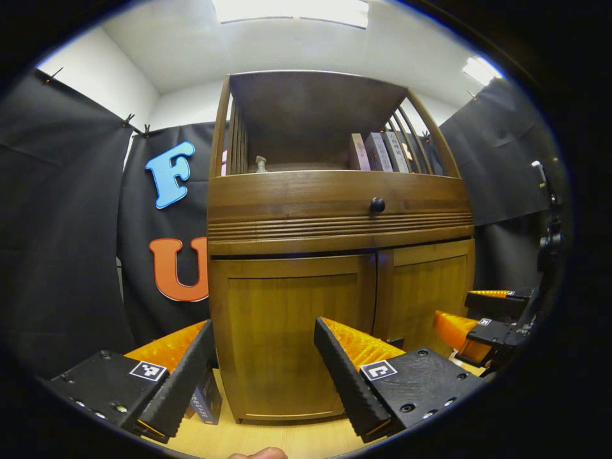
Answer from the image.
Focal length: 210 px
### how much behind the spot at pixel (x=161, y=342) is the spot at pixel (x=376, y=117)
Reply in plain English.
By about 22.9 inches.

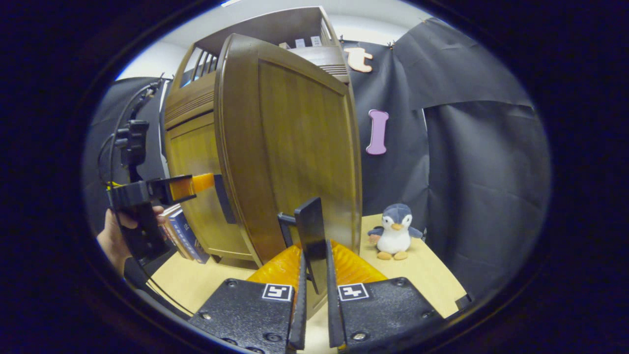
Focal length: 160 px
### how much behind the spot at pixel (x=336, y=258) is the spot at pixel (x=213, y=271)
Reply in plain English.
By about 13.3 inches.

